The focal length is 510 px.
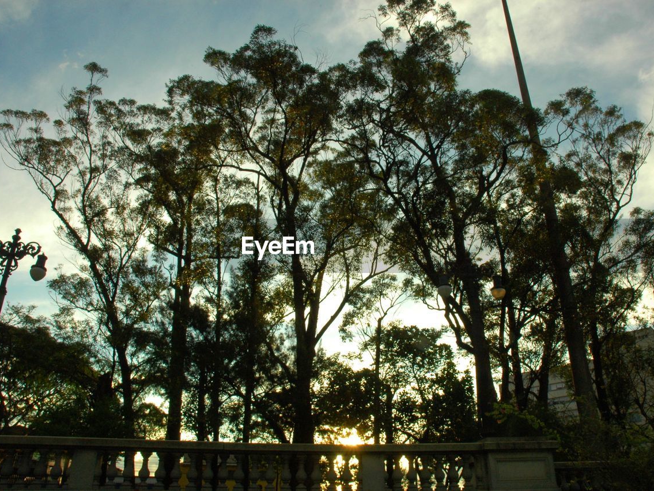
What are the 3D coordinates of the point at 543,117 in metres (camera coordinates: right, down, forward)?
(8.00, -4.72, 18.57)

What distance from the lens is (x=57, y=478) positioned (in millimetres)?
6893

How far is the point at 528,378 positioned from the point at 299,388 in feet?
35.3

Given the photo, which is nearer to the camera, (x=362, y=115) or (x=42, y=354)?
(x=362, y=115)

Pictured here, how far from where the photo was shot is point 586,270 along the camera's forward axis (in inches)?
825

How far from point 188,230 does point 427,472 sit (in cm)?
1955

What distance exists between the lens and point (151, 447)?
7.07 meters

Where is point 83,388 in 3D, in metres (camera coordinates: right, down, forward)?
(-11.46, 6.74, 24.04)

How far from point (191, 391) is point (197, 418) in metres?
1.17

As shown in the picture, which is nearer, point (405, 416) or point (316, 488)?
point (316, 488)

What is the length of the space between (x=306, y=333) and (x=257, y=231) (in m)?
5.36

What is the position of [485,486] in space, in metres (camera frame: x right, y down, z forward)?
(2.38, 3.62, 7.56)

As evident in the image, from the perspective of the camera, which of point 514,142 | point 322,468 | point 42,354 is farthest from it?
point 42,354

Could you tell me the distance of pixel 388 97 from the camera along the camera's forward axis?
1914 cm

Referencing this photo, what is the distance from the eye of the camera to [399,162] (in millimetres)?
18710

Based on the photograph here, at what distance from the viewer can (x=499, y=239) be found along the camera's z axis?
64.5 ft

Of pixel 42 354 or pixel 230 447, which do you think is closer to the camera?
pixel 230 447

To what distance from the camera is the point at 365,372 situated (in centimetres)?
2057

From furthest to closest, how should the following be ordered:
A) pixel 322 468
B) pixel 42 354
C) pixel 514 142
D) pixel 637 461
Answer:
pixel 42 354
pixel 514 142
pixel 322 468
pixel 637 461

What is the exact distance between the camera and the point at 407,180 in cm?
1858

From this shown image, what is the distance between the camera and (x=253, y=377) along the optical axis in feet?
64.1

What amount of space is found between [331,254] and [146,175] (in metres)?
10.6

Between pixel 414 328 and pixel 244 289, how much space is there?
7318 mm
